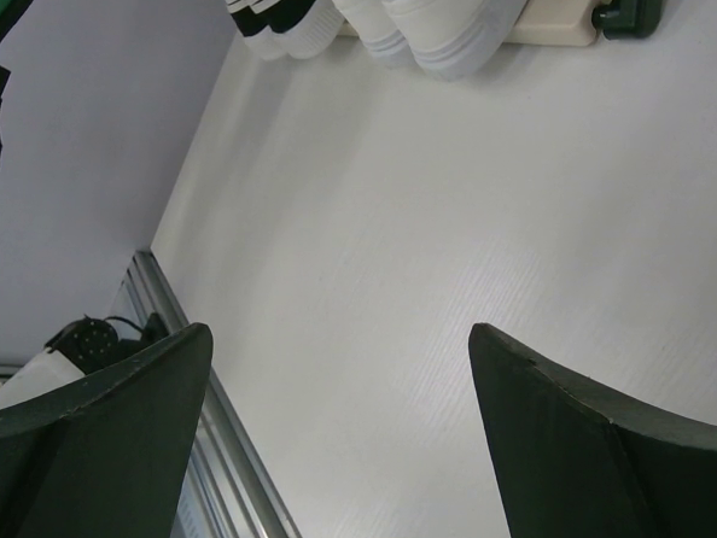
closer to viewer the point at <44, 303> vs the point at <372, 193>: the point at <372, 193>
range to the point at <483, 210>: 352 millimetres
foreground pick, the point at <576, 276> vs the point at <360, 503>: the point at <576, 276>
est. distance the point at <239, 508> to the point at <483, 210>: 397 millimetres
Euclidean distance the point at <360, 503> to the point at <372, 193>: 269 millimetres
